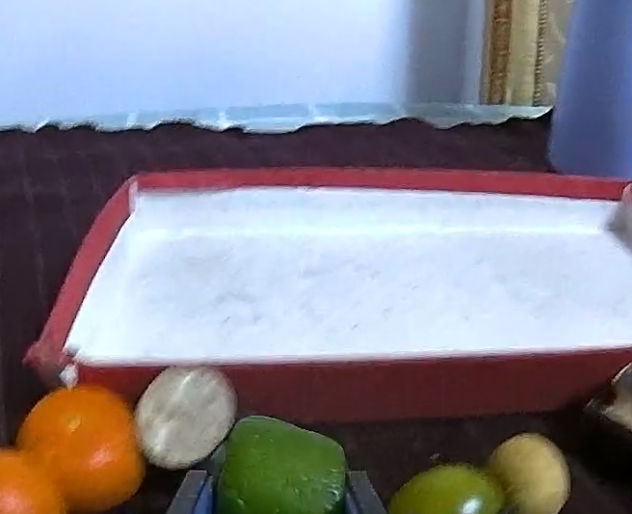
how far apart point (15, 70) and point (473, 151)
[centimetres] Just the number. 66.1
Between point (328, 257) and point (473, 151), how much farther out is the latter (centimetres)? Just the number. 20.0
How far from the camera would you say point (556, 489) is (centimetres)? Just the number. 21.1
